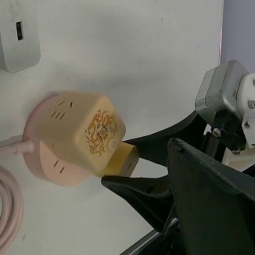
Check: the cube @ (76, 124) nearer than 10 cm to camera? -> Nope.
distance from camera to the spot at (97, 36) in cm? -> 38.2
What margin of depth does the spot at (127, 227) have over the spot at (10, 51) in cm? -> 31.8
Estimate the real-world distance between the cube @ (76, 124) and the spot at (10, 51). In cm, please. -> 9.0
how far between the spot at (114, 116) and the spot at (57, 235)
In cm, please. -> 18.4
In this picture, how far from the camera is the spot at (136, 131) in cm? -> 48.9
Estimate the distance from the camera to the spot at (173, 6). In cm, please. -> 52.4
